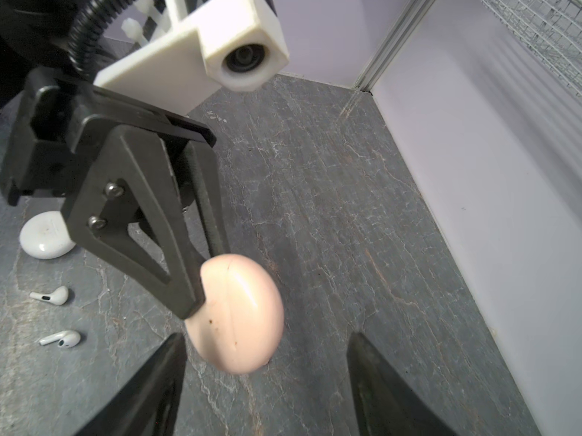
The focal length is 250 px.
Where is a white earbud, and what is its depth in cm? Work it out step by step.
Position in the image: (70, 337)
Edge pixels: (41, 338), (80, 338)
Size in the image = 80 − 41 = 39 px
Physical size ≈ 3.5 cm
Distance from the camera = focal length × physical size ÷ size in the image = 250 × 3.5 ÷ 39 = 22.4 cm
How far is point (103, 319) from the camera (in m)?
0.256
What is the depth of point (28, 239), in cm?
25.2
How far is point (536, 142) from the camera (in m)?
0.388
